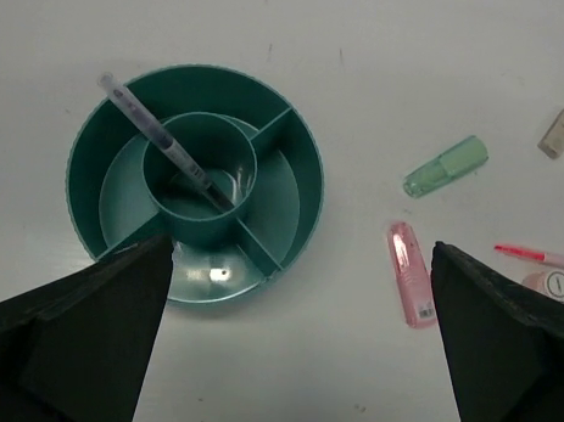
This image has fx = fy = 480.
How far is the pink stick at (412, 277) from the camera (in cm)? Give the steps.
Actual size ≈ 8.7 cm
Edge pixels: (400, 221), (424, 328)
Apparent size = √((424 − 400)² + (328 − 221)²) = 110 px
Depth = focal length × actual size / apparent size = 480 × 8.7 / 110 = 38.0 cm
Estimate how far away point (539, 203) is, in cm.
43.5
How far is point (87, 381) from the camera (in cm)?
9.7
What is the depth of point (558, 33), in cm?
49.1
